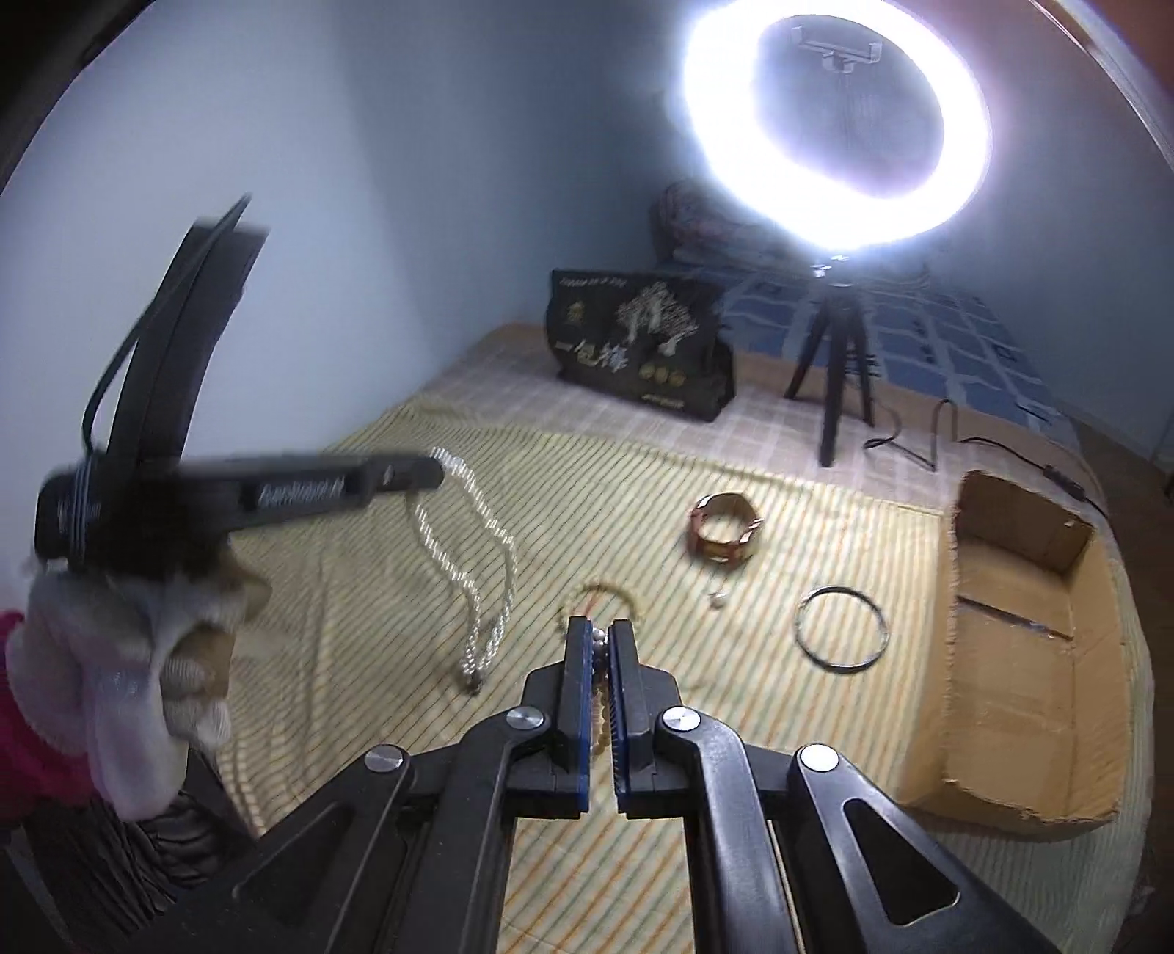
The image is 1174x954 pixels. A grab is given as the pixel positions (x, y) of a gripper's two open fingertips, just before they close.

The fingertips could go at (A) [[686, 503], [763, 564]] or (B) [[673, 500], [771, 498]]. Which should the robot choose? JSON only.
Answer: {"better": "A", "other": "slips"}

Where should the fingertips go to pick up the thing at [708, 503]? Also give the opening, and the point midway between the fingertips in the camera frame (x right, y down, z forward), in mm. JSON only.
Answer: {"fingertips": [[677, 525], [773, 536]], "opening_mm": 78, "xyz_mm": [106, 16, 345]}

